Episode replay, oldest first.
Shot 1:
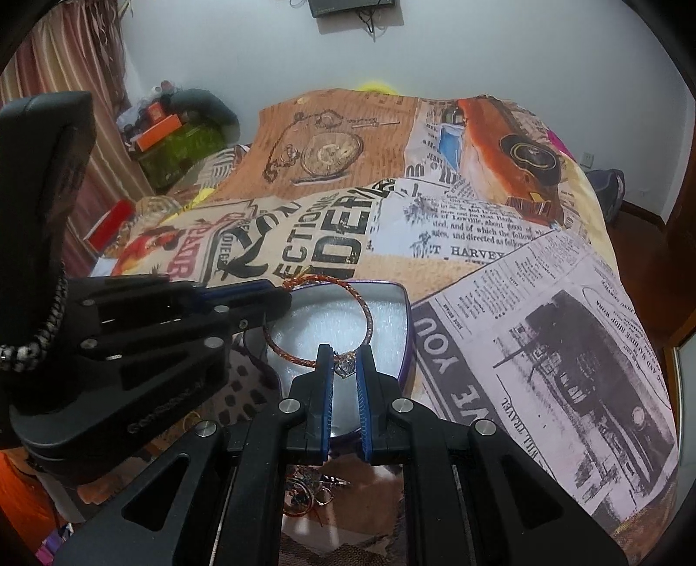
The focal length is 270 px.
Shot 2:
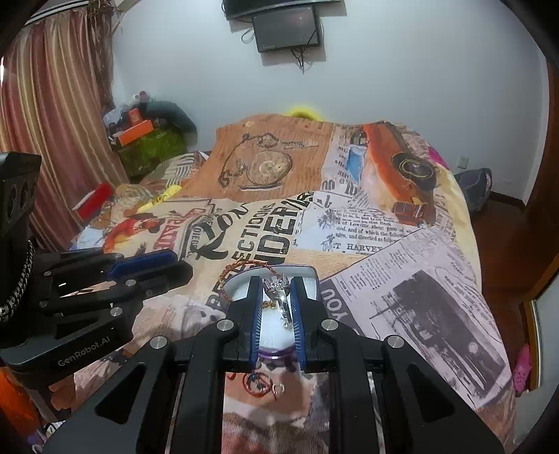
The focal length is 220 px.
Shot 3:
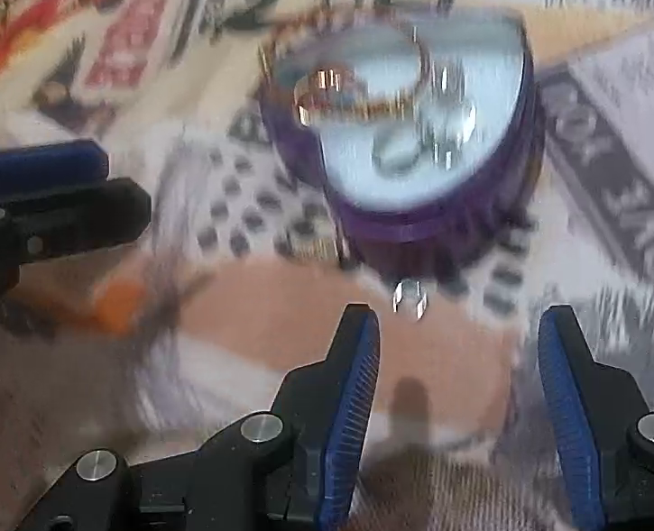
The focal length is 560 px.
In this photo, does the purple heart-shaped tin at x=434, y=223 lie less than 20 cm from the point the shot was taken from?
Yes
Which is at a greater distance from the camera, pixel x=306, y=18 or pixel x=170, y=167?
pixel x=306, y=18
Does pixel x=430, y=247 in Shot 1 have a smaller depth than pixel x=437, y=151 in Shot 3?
No
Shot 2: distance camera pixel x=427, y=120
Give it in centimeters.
98.8
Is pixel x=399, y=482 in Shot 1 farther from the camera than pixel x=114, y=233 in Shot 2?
No
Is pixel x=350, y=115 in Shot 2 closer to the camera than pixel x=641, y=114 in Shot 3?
No
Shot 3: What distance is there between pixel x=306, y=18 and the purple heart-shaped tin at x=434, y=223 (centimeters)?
16.2
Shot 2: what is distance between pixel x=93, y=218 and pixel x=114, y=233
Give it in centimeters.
67.6
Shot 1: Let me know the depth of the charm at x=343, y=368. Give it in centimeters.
13.9
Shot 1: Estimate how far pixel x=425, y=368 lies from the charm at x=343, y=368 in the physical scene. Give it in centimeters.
5.2
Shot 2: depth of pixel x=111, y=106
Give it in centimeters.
139.4
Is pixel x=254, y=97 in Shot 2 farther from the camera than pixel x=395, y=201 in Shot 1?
Yes
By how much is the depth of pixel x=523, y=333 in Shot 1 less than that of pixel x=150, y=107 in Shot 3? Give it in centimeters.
12.2
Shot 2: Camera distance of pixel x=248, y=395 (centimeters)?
14.4
